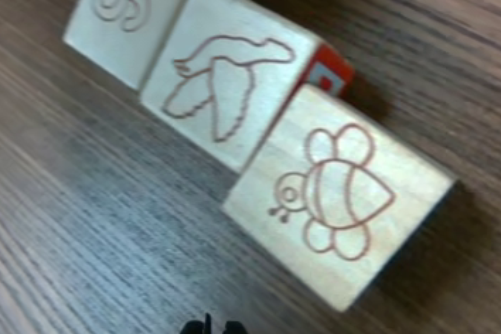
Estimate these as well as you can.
true width of the pale wooden cube located at (337, 191): 0.029 metres.
